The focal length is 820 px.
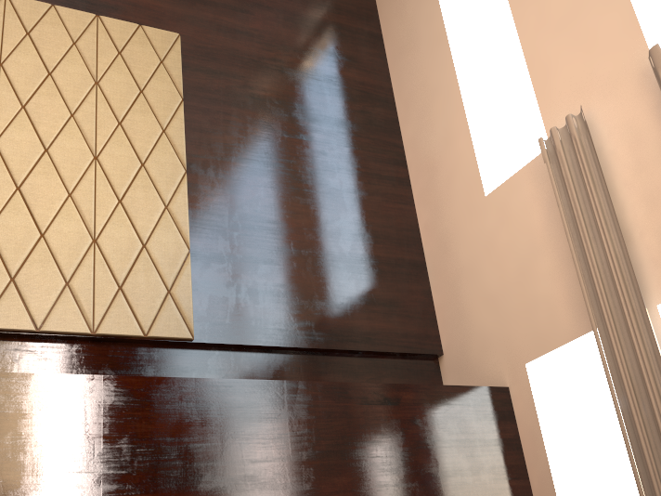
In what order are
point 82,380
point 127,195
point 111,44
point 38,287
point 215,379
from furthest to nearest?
point 111,44
point 127,195
point 38,287
point 215,379
point 82,380

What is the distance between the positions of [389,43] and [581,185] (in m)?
2.77

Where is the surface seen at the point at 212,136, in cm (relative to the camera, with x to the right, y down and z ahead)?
(-83, -78, 574)

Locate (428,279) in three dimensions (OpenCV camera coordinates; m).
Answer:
(0.73, 0.23, 6.11)

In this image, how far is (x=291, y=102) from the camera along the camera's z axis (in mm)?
6239

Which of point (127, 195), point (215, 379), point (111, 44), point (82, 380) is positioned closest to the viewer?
point (82, 380)

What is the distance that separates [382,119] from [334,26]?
93 centimetres

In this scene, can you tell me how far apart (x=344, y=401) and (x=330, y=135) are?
2.38 meters

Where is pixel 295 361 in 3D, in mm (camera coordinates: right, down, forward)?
(-225, 733, 5359)

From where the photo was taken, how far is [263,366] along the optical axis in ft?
17.2

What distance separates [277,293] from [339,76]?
6.89 ft

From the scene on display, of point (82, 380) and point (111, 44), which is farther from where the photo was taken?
point (111, 44)

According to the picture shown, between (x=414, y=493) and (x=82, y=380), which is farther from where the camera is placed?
(x=414, y=493)

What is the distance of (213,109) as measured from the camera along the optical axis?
5849mm

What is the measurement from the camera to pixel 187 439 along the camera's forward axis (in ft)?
13.5

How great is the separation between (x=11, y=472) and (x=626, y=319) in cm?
308

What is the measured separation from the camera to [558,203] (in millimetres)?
4837

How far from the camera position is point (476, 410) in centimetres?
504

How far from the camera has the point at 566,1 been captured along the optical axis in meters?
5.09

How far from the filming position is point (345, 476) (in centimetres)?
443

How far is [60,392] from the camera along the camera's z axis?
12.9ft

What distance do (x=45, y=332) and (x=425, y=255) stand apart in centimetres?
282

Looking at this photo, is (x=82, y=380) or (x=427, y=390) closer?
(x=82, y=380)
